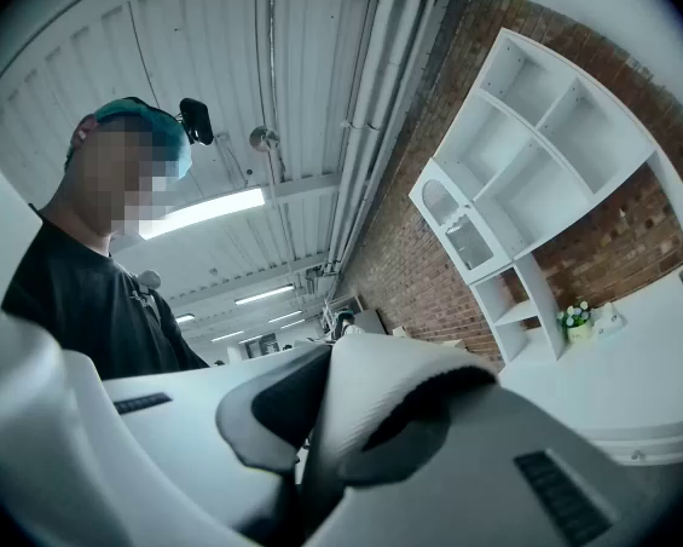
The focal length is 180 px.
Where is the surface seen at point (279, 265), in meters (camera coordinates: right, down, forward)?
(-1.223, -0.146, 3.526)

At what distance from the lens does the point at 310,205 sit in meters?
2.295

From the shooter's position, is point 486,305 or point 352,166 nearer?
point 486,305

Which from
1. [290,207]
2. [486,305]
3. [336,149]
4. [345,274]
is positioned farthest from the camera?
[345,274]

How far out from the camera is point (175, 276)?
2.441 meters

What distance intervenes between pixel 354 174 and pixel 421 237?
2.848 ft

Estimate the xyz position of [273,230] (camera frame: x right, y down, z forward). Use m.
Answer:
(-0.979, -0.611, 2.502)

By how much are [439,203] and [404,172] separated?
2.508 ft

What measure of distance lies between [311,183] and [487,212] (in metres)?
1.676

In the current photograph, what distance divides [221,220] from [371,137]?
1.892 m

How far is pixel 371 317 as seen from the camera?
294.2 cm

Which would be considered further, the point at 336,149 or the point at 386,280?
the point at 386,280

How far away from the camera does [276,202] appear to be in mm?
1695

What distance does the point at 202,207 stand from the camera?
116.9cm

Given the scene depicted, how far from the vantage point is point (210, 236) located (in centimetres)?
207.0

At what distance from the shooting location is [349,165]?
55.58 inches

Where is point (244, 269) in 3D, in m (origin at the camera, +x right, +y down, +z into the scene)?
(-1.780, -0.058, 3.149)

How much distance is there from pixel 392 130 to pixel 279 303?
412.9 centimetres

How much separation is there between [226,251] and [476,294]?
2.976m

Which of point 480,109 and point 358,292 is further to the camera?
point 358,292

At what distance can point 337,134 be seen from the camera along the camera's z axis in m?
1.482

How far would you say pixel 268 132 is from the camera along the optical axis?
0.892m

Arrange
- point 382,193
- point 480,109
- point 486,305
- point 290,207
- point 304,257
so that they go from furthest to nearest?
point 304,257 > point 290,207 > point 382,193 > point 486,305 > point 480,109
